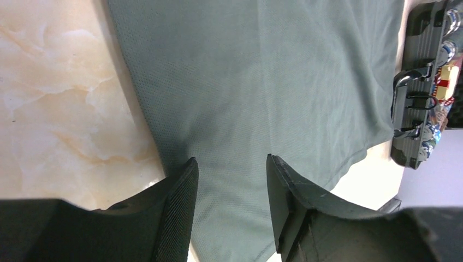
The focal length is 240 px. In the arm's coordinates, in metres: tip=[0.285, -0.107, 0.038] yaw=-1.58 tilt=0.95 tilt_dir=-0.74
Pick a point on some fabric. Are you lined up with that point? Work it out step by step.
Fabric: pixel (262, 75)
Where the gripper would land if lowered vertically: (212, 152)
Offset right in the image ≈ 0.049 m
Offset up in the image ≈ 0.053 m
Image right, in the arm's axes = (cos(yaw), sin(yaw)) = (cos(-1.58), sin(-1.58)) = (-0.009, -1.000)
Image up, in the arm's axes = (-sin(yaw), cos(yaw)) = (1.000, -0.009)
Move = offset right × image right + offset up × image up = 0.049 × (-0.009, -1.000) + 0.053 × (1.000, -0.009) = (0.053, -0.049) m
Goal = tip + move = (0.285, -0.107) + (0.053, -0.049) = (0.338, -0.156) m
Length of the move = √(0.053² + (-0.049)²) = 0.072 m
Lined up (within 0.02 m)? 0.072 ≥ 0.02, so no
